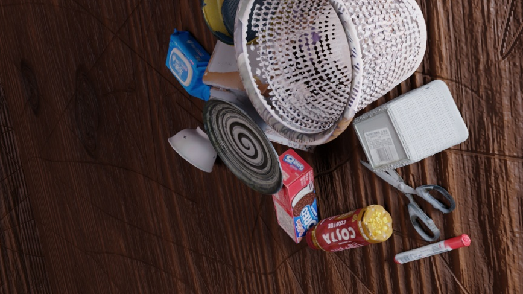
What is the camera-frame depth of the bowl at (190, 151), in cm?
120.5
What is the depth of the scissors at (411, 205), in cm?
82.8
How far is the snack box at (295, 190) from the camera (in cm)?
94.8
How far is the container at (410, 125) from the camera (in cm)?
73.3
